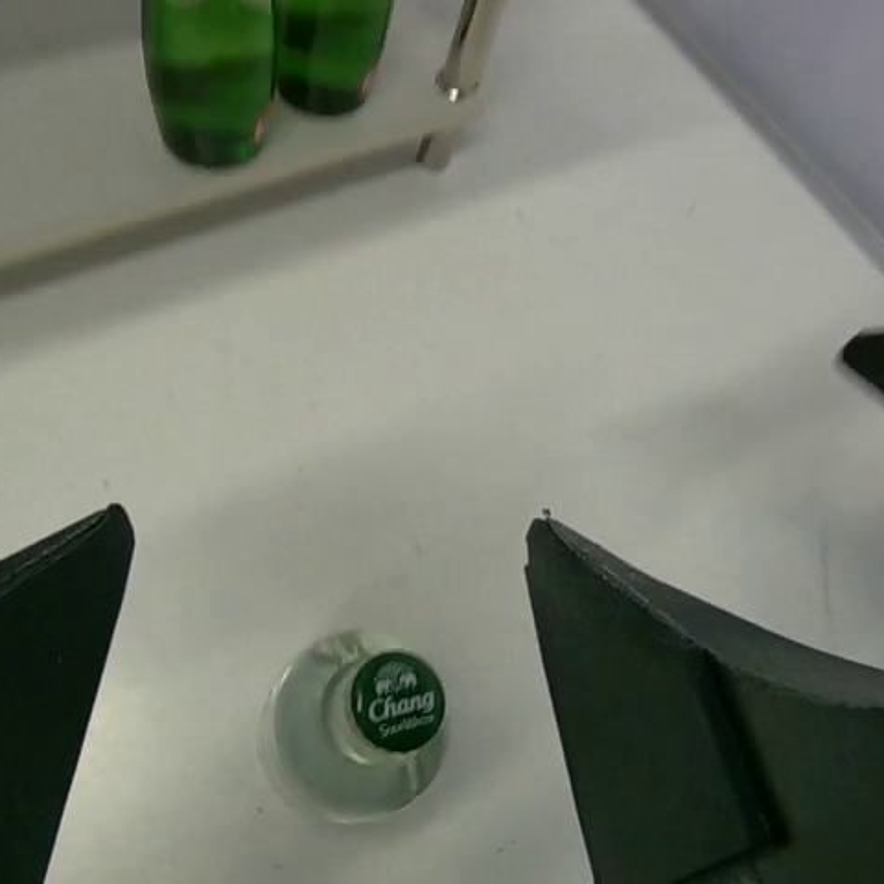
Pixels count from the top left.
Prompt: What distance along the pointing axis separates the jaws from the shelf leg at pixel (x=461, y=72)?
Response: Roughly 39.6 centimeters.

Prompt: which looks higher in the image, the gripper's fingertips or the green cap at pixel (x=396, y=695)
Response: The gripper's fingertips.

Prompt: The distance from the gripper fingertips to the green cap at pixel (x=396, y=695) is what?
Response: Roughly 7.2 centimeters.

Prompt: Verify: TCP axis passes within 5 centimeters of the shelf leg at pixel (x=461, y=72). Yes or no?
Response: No.

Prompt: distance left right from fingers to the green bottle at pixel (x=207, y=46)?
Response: 6.7 centimeters left.

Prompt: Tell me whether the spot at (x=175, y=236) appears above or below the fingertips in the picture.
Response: Above.

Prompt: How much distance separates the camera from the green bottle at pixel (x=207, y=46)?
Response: Roughly 33.7 centimeters.

